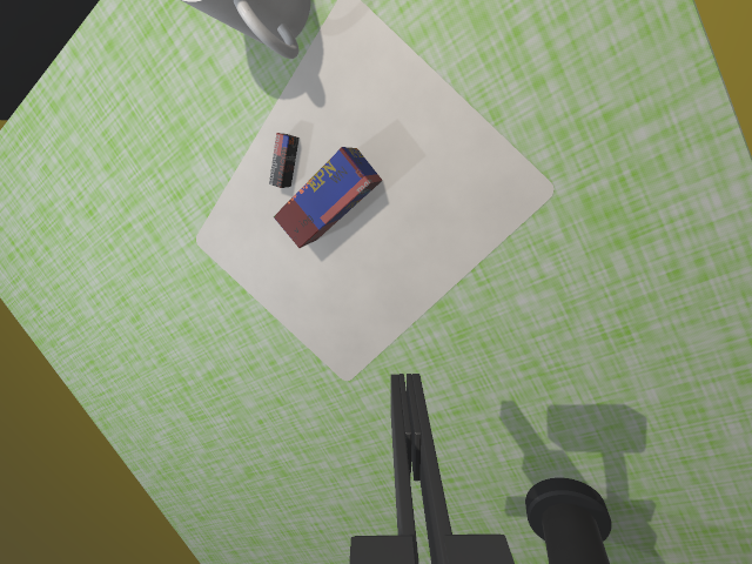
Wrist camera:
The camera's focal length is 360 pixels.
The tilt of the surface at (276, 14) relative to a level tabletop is 90 deg.
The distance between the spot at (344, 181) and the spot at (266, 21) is 14.9 centimeters.
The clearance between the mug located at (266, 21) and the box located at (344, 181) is 8.5 centimeters.
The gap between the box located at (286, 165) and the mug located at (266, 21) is 6.9 centimeters.
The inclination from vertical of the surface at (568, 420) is 90 deg.
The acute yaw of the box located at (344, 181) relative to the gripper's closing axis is 40 deg.
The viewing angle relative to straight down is 24 deg.
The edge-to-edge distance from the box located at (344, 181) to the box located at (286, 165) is 2.1 centimeters.
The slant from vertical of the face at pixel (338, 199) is 89 deg.
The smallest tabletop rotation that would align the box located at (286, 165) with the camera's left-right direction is 75 deg.
